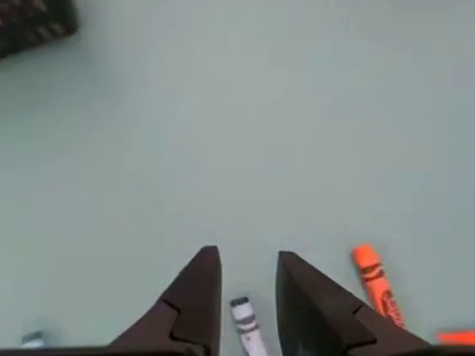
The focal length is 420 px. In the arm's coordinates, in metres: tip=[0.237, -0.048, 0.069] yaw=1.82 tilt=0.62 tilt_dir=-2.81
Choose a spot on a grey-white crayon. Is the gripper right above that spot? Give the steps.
Grey-white crayon: pixel (256, 352)
Spot straight below the gripper: (245, 282)
Gap right in the picture ≈ 0.003 m
Gap up in the picture ≈ -0.028 m
Picture right, in the arm's axes = (cos(yaw), sin(yaw)) = (cos(1.82), sin(1.82)) = (-0.247, 0.969)
Picture up, in the arm's axes = (-sin(yaw), cos(yaw)) = (-0.969, -0.247)
Move = gap right · picture right + gap up · picture up = 0.003 · (-0.247, 0.969) + (-0.028) · (-0.969, -0.247) = (0.026, 0.010) m
Target = tip + move = (0.237, -0.048) + (0.026, 0.010) = (0.263, -0.038) m
Distance to move = √(0.026² + 0.010²) = 0.028 m
Lined up (within 0.02 m)? 0.028 ≥ 0.02, so no
